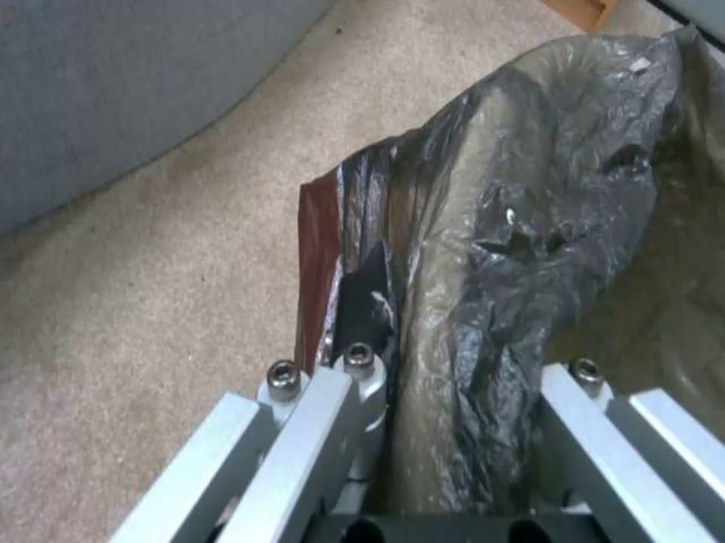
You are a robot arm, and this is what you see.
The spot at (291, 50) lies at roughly 577 mm from the camera.
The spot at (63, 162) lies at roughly 372 mm from the camera.
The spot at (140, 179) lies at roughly 439 mm from the camera.
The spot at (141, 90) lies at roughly 387 mm from the camera.
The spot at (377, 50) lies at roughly 629 mm from the camera.
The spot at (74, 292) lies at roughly 373 mm from the camera.
